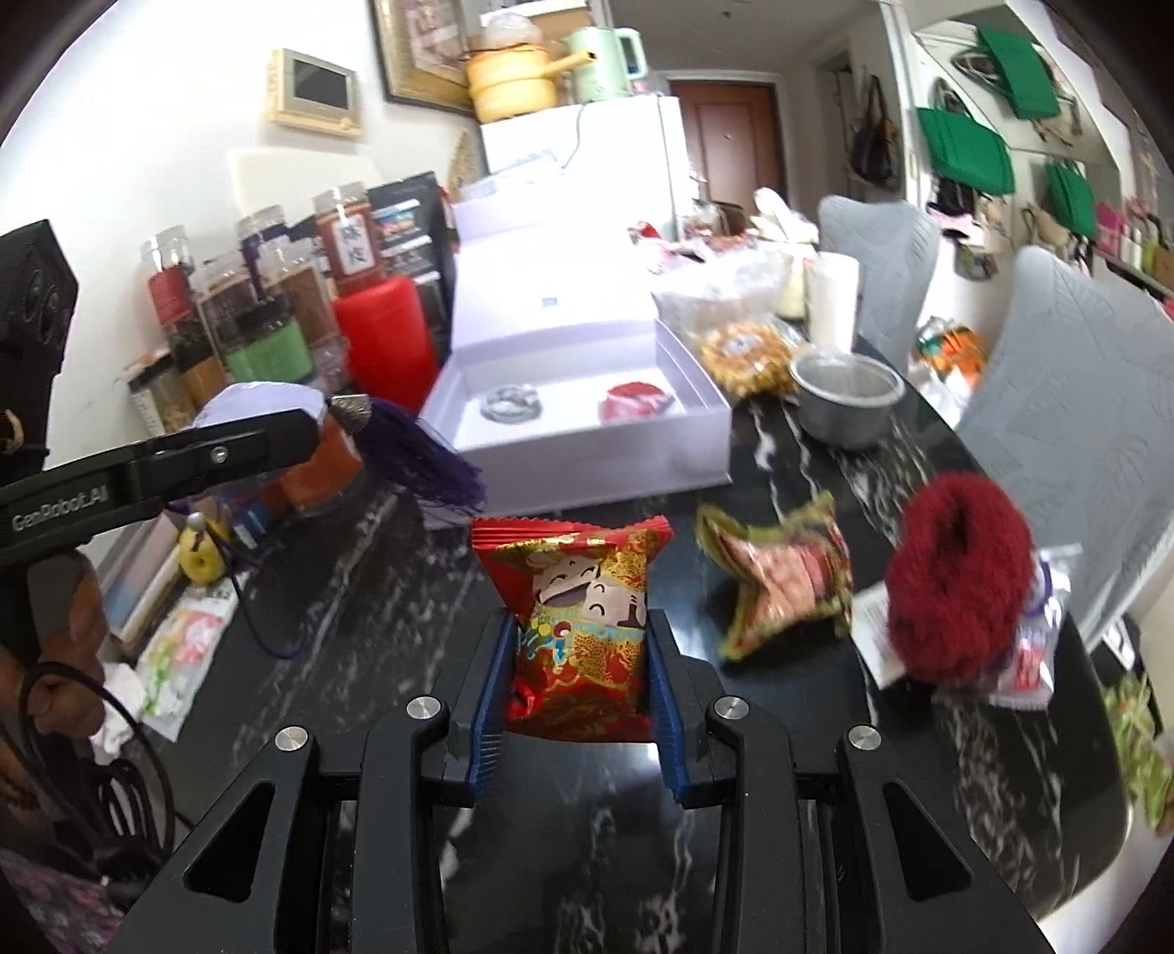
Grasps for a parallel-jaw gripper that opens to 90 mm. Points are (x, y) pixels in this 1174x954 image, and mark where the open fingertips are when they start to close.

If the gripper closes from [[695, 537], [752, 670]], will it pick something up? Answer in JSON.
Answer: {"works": true}

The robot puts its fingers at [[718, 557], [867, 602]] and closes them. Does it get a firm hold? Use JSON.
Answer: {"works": false, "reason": "finger_hits_object"}

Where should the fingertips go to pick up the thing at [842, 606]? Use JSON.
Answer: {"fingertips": [[753, 528], [814, 650]]}

